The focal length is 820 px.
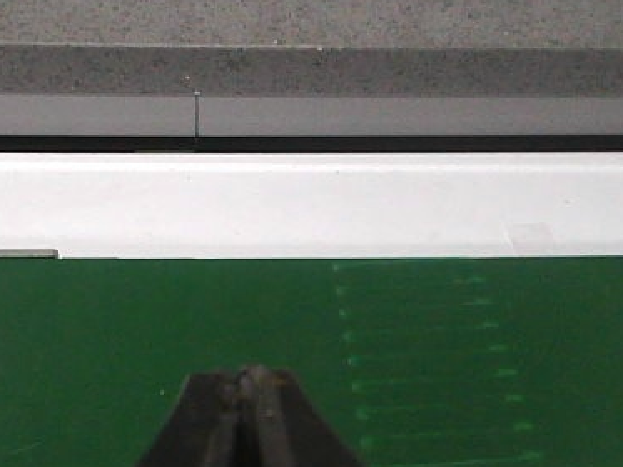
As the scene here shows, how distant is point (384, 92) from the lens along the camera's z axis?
58.0cm

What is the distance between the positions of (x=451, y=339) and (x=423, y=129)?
23.6cm

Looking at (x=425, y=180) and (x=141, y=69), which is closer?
(x=141, y=69)

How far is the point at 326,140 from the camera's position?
2.082 feet

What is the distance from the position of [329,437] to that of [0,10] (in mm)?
525

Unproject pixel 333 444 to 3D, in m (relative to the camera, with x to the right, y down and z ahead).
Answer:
(0.002, 0.023, 0.090)

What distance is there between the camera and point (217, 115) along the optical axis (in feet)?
1.94

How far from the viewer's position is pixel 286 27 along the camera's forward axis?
558 millimetres

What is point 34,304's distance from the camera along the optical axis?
1.342 ft

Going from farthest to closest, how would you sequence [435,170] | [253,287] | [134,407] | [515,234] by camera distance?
1. [435,170]
2. [515,234]
3. [253,287]
4. [134,407]

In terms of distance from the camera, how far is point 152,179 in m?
0.58

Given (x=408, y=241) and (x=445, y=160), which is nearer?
(x=408, y=241)

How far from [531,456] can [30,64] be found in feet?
1.25

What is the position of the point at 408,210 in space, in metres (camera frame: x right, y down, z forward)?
(0.067, -0.016, 0.583)

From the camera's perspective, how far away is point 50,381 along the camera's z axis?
1.246 ft

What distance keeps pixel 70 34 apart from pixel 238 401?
1.572ft

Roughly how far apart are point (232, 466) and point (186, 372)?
0.31 m

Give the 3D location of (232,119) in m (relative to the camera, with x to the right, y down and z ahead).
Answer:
(-0.057, -0.083, 0.597)

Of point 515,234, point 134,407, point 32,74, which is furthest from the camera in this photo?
point 515,234

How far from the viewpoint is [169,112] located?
0.58 meters

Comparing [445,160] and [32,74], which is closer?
[32,74]

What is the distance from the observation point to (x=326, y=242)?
1.818 feet

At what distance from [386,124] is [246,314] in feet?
0.80
